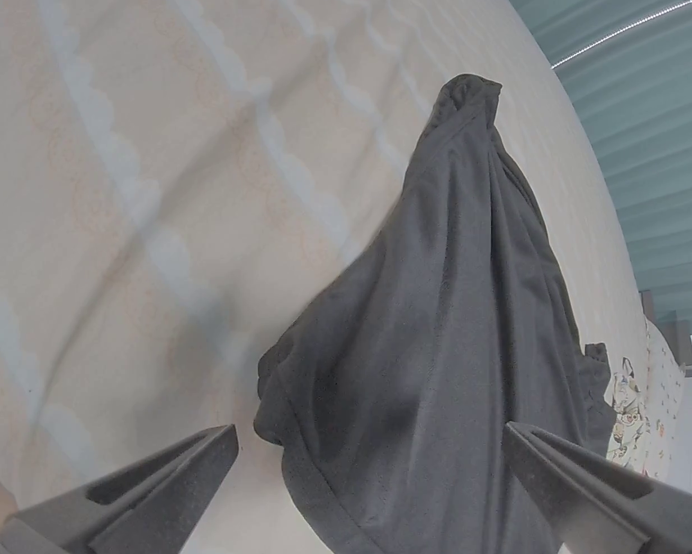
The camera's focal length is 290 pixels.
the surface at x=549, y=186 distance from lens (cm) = 36.5
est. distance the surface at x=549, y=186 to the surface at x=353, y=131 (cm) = 35.6
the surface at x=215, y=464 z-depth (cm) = 7.6
